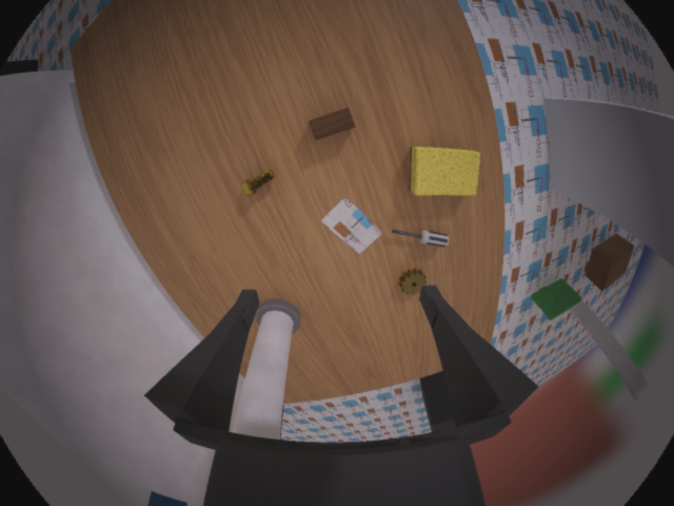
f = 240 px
Lining my fingers up with the bolt seen at x=257, y=182 takes a sideways move of 11.2 centimetres to the left.
To be aimed dead at the sponge seen at x=443, y=171, I should move in my camera view up.
The lateral offset of the card seen at x=352, y=226 from the gripper fingertips is 2.4 centimetres to the right.
The gripper-frame move from the fingertips to the block seen at x=332, y=123 is 0.6 centimetres to the left, 10.3 centimetres up and 20.7 centimetres forward.
In the end effector frame, the vertical misalignment between the approach axis and the bolt seen at x=257, y=182 is 2.6 centimetres up.
Ignoring sideways offset, the card seen at x=352, y=226 is ahead of the fingertips along the gripper's axis by 23.5 centimetres.
The remaining forward travel before the fingers are even with the bolt seen at x=257, y=182 is 21.2 centimetres.
